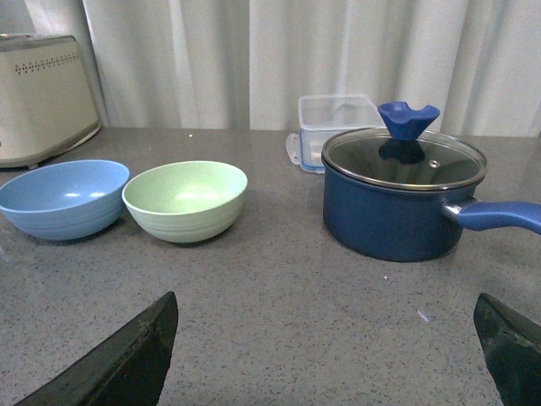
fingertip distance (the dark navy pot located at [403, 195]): 24.0 cm.
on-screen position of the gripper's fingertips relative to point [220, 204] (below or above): Below.
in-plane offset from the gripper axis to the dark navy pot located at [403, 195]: 9.1 cm right, 7.0 cm down.
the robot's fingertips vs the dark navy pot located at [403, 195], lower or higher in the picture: Lower.
